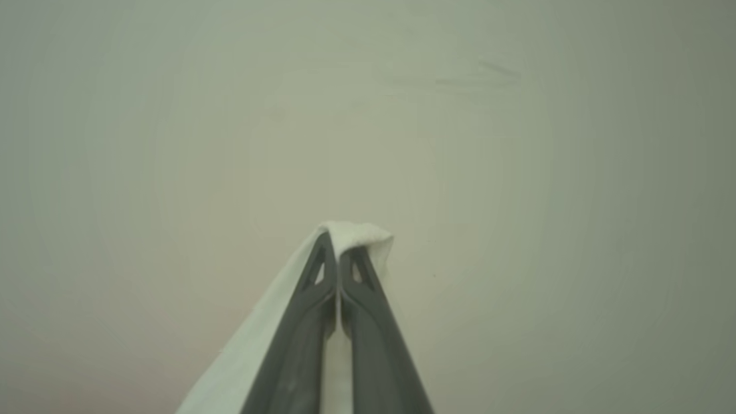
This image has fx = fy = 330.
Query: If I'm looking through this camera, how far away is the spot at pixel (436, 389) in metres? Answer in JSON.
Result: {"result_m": 0.257}
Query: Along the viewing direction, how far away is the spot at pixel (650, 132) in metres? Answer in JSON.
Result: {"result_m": 0.281}
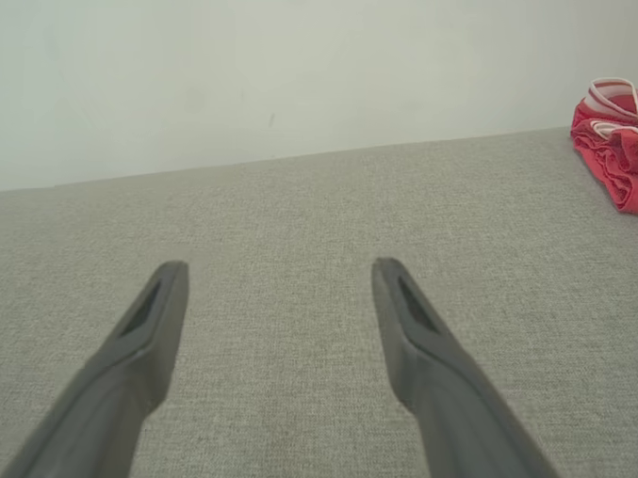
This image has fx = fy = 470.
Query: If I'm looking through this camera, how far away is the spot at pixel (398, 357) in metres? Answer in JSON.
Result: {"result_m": 0.088}
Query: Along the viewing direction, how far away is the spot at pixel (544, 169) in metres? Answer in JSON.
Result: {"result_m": 0.356}
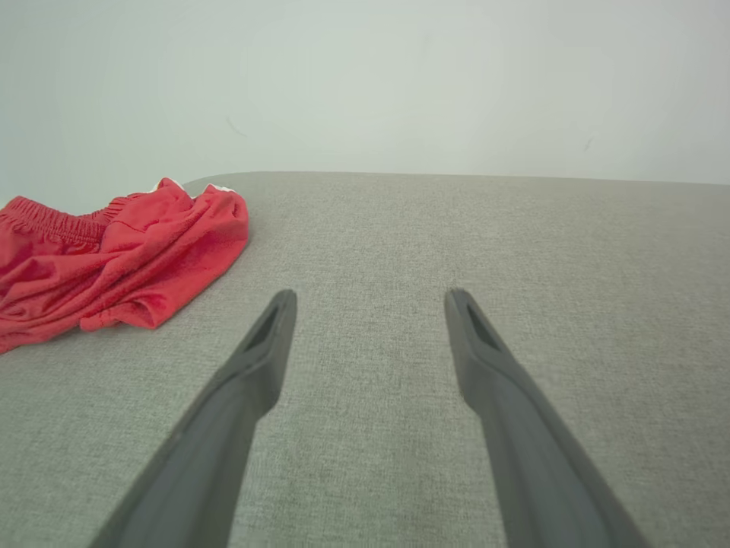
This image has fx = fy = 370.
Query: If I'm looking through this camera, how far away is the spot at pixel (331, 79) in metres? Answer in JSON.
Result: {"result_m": 0.580}
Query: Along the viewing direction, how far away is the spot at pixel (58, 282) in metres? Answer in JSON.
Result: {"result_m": 0.225}
